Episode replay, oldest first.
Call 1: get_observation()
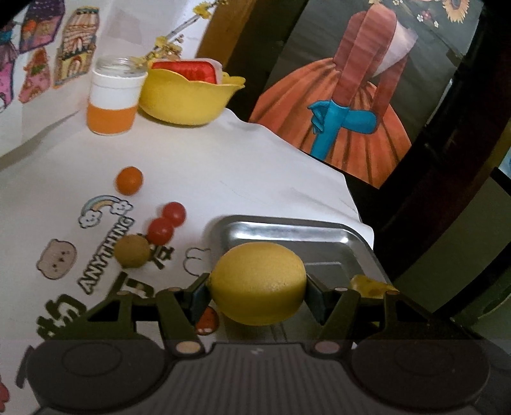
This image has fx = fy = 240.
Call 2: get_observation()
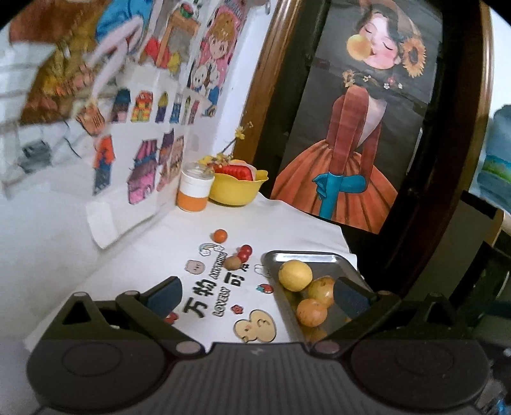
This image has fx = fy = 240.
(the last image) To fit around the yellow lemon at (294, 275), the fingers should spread six centimetres.
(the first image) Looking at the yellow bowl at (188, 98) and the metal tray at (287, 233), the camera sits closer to the metal tray.
